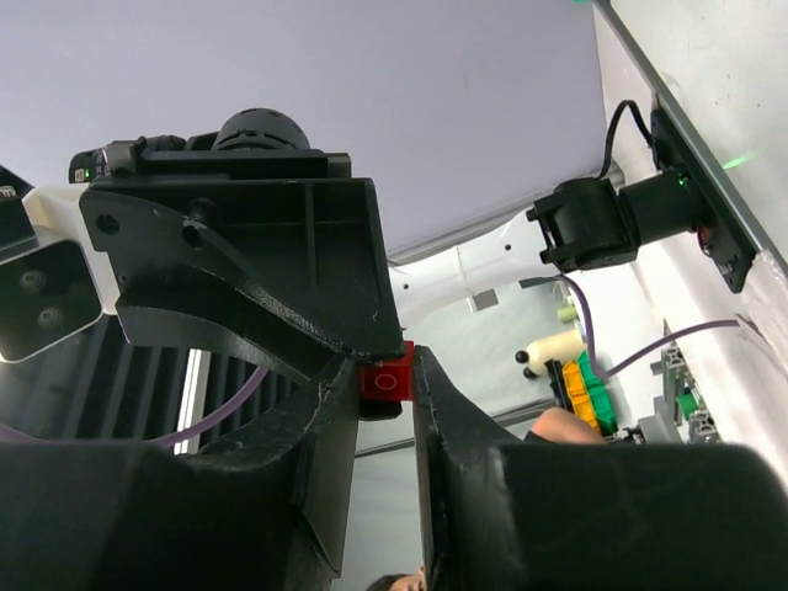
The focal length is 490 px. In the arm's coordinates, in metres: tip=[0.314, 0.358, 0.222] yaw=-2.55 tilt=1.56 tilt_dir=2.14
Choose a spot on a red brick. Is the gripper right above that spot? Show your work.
Red brick: pixel (389, 382)
Going straight down, the gripper lands: right of the picture
Error right in the picture ≈ -0.001 m
Error up in the picture ≈ 0.011 m
Picture right, in the arm's axes = (cos(yaw), sin(yaw)) = (cos(-2.55), sin(-2.55)) = (-0.830, -0.558)
Picture up, in the arm's axes = (-sin(yaw), cos(yaw)) = (0.558, -0.830)
Move = error right × picture right + error up × picture up = -0.001 × (-0.830, -0.558) + 0.011 × (0.558, -0.830) = (0.007, -0.009) m
Goal = tip + move = (0.314, 0.358) + (0.007, -0.009) = (0.321, 0.349) m
Distance to move = √(0.007² + (-0.009)²) = 0.011 m
Lined up (within 0.02 m)? 0.011 < 0.02, so yes
